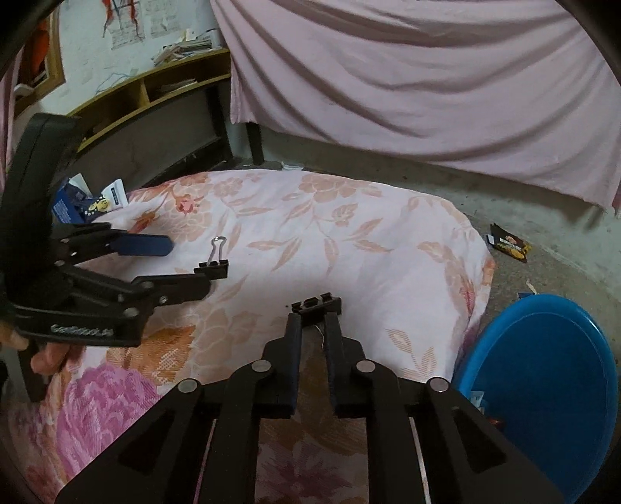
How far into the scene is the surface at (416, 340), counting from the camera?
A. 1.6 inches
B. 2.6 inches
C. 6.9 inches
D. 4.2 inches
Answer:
D.
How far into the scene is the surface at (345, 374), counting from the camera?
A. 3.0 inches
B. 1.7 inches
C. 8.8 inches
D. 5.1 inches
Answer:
A.
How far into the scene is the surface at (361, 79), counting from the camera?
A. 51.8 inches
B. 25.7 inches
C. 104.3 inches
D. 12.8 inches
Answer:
B.
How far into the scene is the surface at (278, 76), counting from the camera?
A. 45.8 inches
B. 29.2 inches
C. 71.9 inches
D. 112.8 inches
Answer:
B.
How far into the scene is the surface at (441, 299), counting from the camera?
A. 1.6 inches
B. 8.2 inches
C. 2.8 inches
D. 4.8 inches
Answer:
D.
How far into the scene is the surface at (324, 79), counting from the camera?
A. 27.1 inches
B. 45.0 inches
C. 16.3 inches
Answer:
A.
